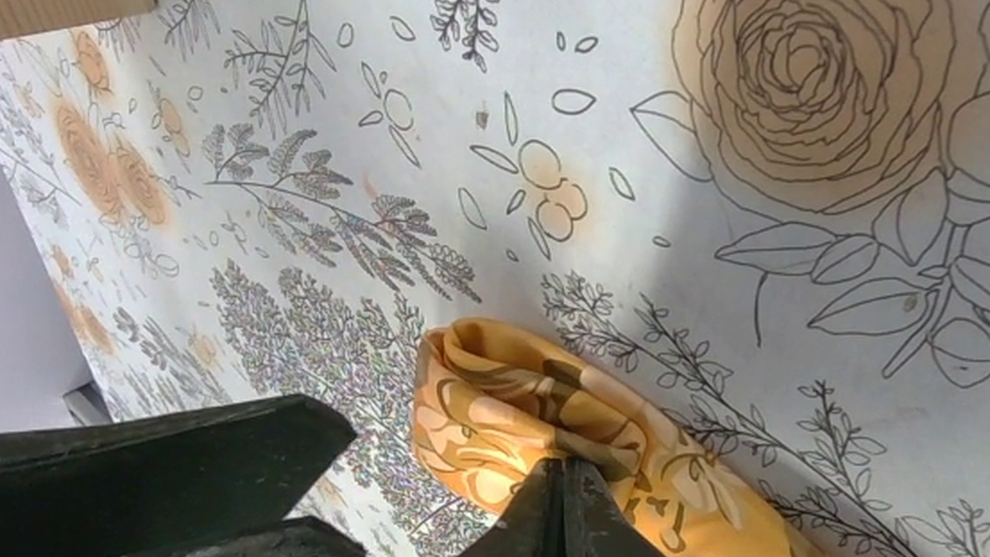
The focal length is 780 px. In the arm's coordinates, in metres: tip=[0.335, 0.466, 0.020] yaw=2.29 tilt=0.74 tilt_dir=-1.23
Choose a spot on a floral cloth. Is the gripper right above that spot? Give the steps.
Floral cloth: pixel (516, 405)
Going straight down, the gripper lands at: (608, 438)
Error right in the picture ≈ -0.009 m
Error up in the picture ≈ 0.014 m
Picture right, in the arm's axes = (cos(yaw), sin(yaw)) = (cos(2.29), sin(2.29)) = (-0.659, 0.752)
Picture up, in the arm's axes = (-sin(yaw), cos(yaw)) = (-0.752, -0.659)
Move = error right × picture right + error up × picture up = -0.009 × (-0.659, 0.752) + 0.014 × (-0.752, -0.659) = (-0.005, -0.016) m
New position = tip + move = (0.335, 0.466) + (-0.005, -0.016) = (0.330, 0.450) m
Distance to move = √((-0.005)² + (-0.016)²) = 0.017 m
Lined up (within 0.02 m)? 0.017 < 0.02, so yes
